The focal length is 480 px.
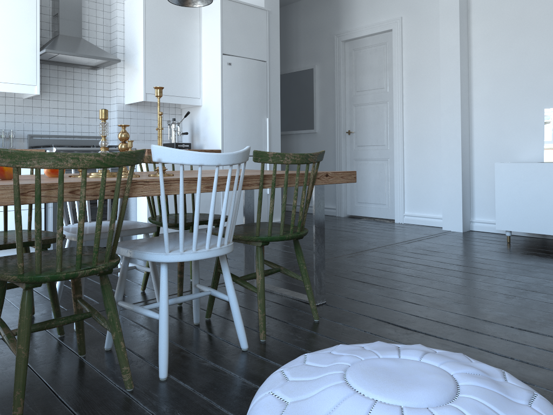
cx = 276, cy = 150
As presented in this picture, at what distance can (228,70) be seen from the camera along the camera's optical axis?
4.66m

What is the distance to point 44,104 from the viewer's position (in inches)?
169

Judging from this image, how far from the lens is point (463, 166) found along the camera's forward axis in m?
5.00

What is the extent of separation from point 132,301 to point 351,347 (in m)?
1.86

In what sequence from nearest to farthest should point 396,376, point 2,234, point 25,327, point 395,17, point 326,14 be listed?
point 396,376 < point 25,327 < point 2,234 < point 395,17 < point 326,14

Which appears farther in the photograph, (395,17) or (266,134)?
(395,17)

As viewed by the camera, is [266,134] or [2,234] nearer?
[2,234]

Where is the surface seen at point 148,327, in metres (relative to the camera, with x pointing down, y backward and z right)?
(0.83, -2.24, -0.60)

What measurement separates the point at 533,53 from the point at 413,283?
2943 millimetres

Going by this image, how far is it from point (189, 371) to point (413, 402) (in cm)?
119

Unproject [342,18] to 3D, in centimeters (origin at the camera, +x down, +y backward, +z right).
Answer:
(-178, -639, 89)

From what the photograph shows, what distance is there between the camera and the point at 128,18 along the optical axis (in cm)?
463

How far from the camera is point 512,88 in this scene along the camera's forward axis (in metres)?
4.78

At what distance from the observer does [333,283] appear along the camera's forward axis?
298 cm

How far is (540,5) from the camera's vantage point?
4599 millimetres

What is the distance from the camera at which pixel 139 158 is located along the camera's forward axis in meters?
1.65

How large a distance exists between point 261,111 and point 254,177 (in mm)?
2909

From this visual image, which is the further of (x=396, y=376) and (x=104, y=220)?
(x=104, y=220)

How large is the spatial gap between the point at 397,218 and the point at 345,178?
137 inches

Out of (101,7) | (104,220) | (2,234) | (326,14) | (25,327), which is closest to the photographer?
(25,327)

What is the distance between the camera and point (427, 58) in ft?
18.0

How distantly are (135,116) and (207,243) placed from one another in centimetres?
321

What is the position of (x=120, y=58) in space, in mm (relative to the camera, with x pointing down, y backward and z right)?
(-899, -4643, -1526)
